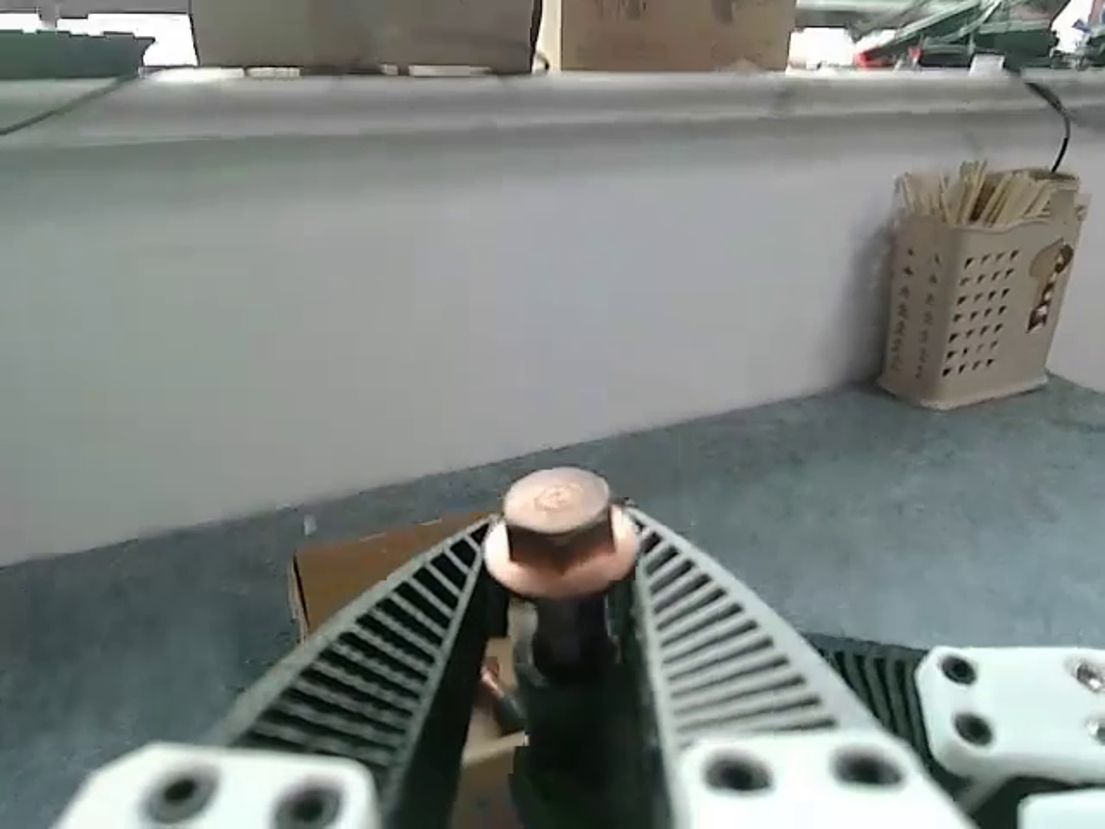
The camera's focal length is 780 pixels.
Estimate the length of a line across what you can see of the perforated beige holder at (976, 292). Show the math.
Actual size ≈ 15.2 cm
Edges: (892, 282), (1060, 301)
Size in pixels = √((1060 - 892)² + (301 - 282)²) = 169 px
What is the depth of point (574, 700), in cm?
11.7
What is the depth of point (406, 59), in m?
0.421
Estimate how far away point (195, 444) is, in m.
0.480
